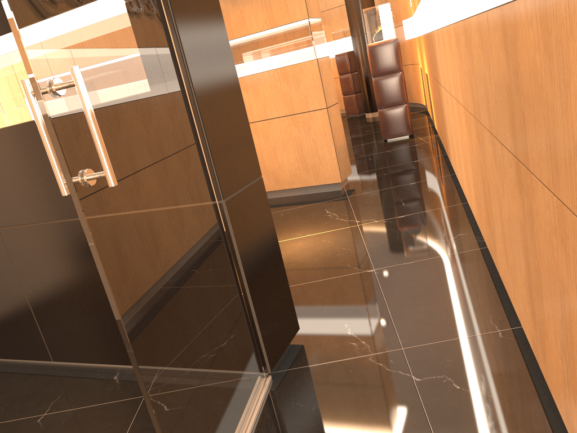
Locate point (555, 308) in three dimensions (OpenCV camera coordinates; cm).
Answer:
(82, 28, 153)

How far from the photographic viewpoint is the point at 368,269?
3.44 metres

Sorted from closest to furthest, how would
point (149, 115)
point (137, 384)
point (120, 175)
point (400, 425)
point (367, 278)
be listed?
point (120, 175), point (149, 115), point (400, 425), point (137, 384), point (367, 278)

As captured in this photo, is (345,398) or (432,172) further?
(432,172)

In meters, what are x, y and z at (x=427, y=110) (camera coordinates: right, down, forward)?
(2.86, -2.19, 10.29)

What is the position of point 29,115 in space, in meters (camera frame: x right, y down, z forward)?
(-1.27, -0.49, 2.44)

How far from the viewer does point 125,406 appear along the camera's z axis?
2.52m

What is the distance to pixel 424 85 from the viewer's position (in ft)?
30.3

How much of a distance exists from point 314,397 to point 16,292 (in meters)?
1.91

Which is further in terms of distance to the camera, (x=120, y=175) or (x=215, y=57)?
(x=215, y=57)

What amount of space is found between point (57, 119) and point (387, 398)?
1672mm

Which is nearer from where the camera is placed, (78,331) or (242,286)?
(242,286)

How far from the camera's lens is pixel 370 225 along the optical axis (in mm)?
4286

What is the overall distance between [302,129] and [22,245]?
3.38m

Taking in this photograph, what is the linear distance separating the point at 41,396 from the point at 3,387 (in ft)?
1.28

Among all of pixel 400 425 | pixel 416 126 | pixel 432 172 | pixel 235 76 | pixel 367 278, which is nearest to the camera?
pixel 400 425

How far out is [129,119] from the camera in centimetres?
160

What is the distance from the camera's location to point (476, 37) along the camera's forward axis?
7.35 feet

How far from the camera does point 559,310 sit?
147cm

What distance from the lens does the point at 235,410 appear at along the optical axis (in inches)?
80.2

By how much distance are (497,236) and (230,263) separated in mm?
1373

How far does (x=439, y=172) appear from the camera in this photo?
5.44 metres

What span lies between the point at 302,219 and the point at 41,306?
8.56ft
